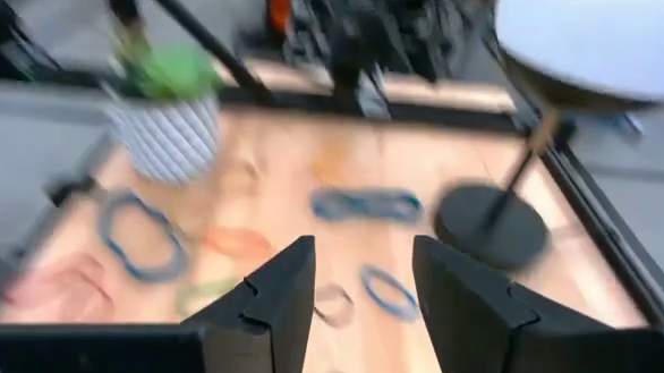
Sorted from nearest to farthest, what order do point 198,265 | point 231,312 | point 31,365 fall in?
point 31,365 → point 231,312 → point 198,265

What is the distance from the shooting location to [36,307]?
0.364 metres

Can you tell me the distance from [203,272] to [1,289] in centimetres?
20.1

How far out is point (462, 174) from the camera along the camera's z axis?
1.974 feet

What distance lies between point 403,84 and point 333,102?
0.201 metres

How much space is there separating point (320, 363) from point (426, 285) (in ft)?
1.000

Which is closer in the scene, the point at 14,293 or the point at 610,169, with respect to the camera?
the point at 14,293

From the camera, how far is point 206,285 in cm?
40.5

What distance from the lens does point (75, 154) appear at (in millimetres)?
1822

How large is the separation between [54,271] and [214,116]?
0.262 meters

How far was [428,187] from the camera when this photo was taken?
567mm

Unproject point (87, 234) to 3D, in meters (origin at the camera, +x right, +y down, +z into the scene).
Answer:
(-0.295, 0.057, 0.435)

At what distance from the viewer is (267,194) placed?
518mm

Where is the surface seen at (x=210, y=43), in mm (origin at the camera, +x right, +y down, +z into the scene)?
(-194, -227, 579)

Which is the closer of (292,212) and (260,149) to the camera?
(292,212)

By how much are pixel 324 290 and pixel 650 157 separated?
2767mm

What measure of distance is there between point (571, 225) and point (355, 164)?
0.332 meters

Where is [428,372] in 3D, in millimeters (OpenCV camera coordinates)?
(96, 185, 364)

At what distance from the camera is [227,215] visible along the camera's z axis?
481 millimetres

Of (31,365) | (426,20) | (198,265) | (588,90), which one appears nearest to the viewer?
(31,365)

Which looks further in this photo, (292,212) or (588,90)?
(292,212)

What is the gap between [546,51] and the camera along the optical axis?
29.8 centimetres

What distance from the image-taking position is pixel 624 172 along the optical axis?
7.059ft
